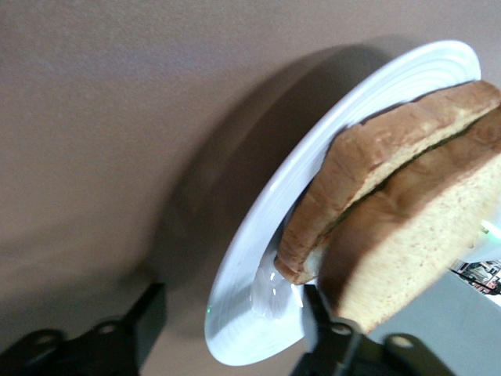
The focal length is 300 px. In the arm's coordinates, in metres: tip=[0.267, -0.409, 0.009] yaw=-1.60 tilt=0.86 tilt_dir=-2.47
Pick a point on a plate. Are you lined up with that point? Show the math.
Plate: pixel (246, 332)
Going straight down, the gripper lands at: (233, 306)
Offset right in the picture ≈ 0.002 m
Offset up in the picture ≈ -0.020 m
Picture right, in the arm's axes = (cos(yaw), sin(yaw)) = (cos(-1.60), sin(-1.60)) = (-0.029, -1.000)
Picture up, in the arm's axes = (-sin(yaw), cos(yaw)) = (1.000, -0.029)
Move = offset right × picture right + offset up × picture up = 0.002 × (-0.029, -1.000) + (-0.020) × (1.000, -0.029) = (-0.020, -0.001) m
Target = tip + move = (0.267, -0.409) + (-0.020, -0.001) = (0.247, -0.410) m
Length of the move = √((-0.020)² + (-0.001)²) = 0.02002 m
Lined up (within 0.02 m)? 0.02002 ≥ 0.02, so no
